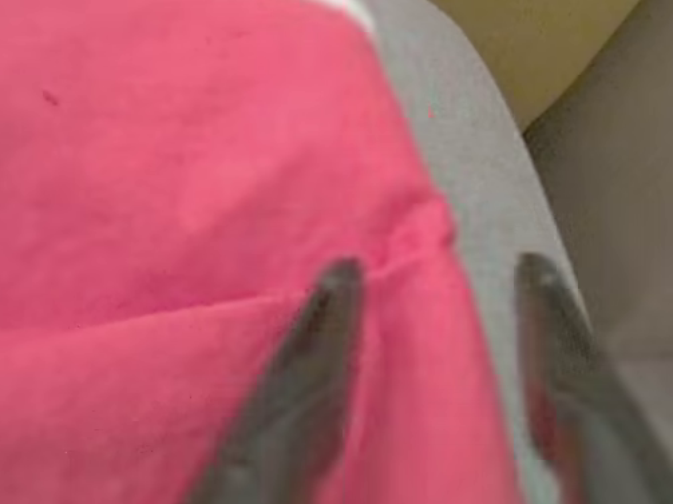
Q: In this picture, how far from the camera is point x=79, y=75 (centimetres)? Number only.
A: 20.7
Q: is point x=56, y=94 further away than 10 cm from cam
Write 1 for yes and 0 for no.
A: 1
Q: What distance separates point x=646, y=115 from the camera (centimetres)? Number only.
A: 49.5
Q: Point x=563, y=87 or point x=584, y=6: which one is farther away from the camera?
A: point x=563, y=87
